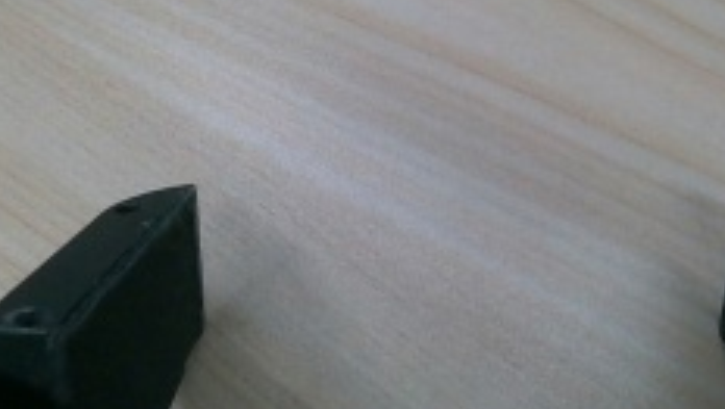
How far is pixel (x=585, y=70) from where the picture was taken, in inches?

Around 4.9 in

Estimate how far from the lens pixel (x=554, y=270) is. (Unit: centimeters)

Around 10.7 cm

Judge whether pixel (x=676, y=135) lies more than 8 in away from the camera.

Nope

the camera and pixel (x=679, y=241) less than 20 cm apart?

Yep

